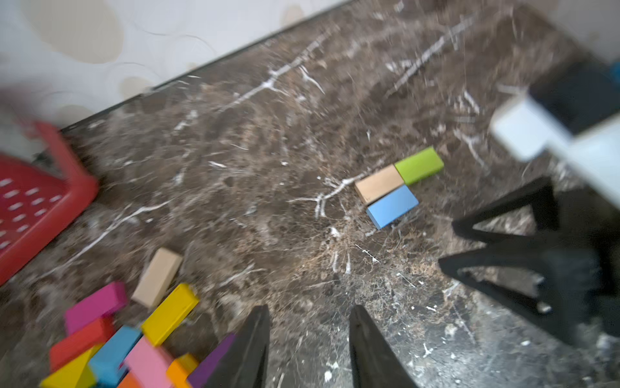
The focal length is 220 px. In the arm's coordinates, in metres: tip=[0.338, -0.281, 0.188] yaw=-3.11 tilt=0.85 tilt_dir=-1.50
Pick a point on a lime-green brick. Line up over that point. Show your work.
Lime-green brick: at (416, 167)
Where the gripper would land: (314, 298)
Gap right in the picture ≈ 0.142 m
Gap up in the picture ≈ 0.153 m
Picture right, in the arm's axes = (cos(yaw), sin(yaw)) = (cos(-3.11), sin(-3.11)) = (-1.000, -0.032)
Picture up, in the arm's axes = (-sin(yaw), cos(yaw)) = (0.032, -1.000)
Move = gap right × picture right + gap up × picture up = 0.142 × (-1.000, -0.032) + 0.153 × (0.032, -1.000) = (-0.137, -0.158) m
Target = tip + move = (0.338, -0.281) + (-0.137, -0.158) = (0.201, -0.439) m
Distance to move = √((-0.137)² + (-0.158)²) = 0.209 m
Lined up to begin with (within 0.02 m)? 0.209 ≥ 0.02, so no
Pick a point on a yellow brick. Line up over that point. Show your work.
Yellow brick: at (175, 307)
Where the gripper would land: (314, 298)
Gap right in the picture ≈ -0.165 m
Gap up in the picture ≈ -0.009 m
Picture right, in the arm's axes = (cos(yaw), sin(yaw)) = (cos(-3.11), sin(-3.11)) = (-1.000, -0.032)
Picture up, in the arm's axes = (-sin(yaw), cos(yaw)) = (0.032, -1.000)
Move = gap right × picture right + gap up × picture up = -0.165 × (-1.000, -0.032) + (-0.009) × (0.032, -1.000) = (0.165, 0.014) m
Target = tip + move = (0.338, -0.281) + (0.165, 0.014) = (0.503, -0.267) m
Distance to move = √(0.165² + 0.014²) = 0.166 m
Lined up to begin with (within 0.02 m)? 0.166 ≥ 0.02, so no
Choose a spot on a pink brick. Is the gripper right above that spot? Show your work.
Pink brick: at (108, 299)
Where the gripper would land: (314, 298)
Gap right in the picture ≈ -0.252 m
Gap up in the picture ≈ 0.000 m
Picture right, in the arm's axes = (cos(yaw), sin(yaw)) = (cos(-3.11), sin(-3.11)) = (-1.000, -0.032)
Picture up, in the arm's axes = (-sin(yaw), cos(yaw)) = (0.032, -1.000)
Move = gap right × picture right + gap up × picture up = -0.252 × (-1.000, -0.032) + 0.000 × (0.032, -1.000) = (0.252, 0.008) m
Target = tip + move = (0.338, -0.281) + (0.252, 0.008) = (0.590, -0.273) m
Distance to move = √(0.252² + 0.008²) = 0.252 m
Lined up (within 0.02 m)? 0.252 ≥ 0.02, so no
